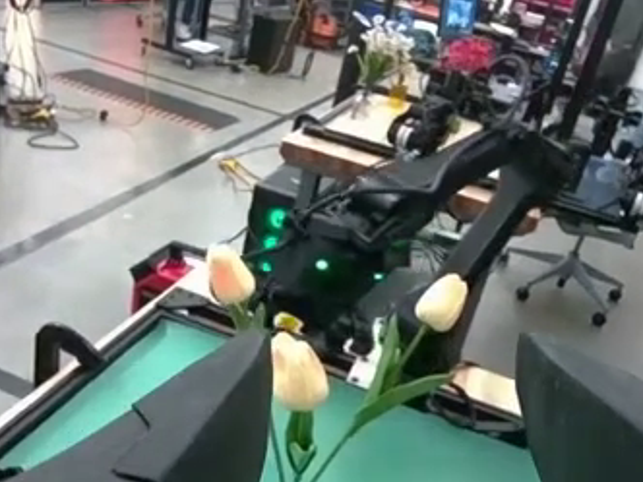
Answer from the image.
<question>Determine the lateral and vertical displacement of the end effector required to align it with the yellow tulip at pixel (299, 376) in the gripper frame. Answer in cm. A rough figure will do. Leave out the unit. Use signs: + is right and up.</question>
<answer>[-4, -14]</answer>
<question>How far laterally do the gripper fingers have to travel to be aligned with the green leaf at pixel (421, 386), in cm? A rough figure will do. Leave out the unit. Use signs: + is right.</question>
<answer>+5</answer>
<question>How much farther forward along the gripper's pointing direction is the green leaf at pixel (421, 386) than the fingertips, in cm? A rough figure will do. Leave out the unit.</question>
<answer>35</answer>
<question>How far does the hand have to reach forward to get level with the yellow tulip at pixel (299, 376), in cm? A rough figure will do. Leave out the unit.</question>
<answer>23</answer>
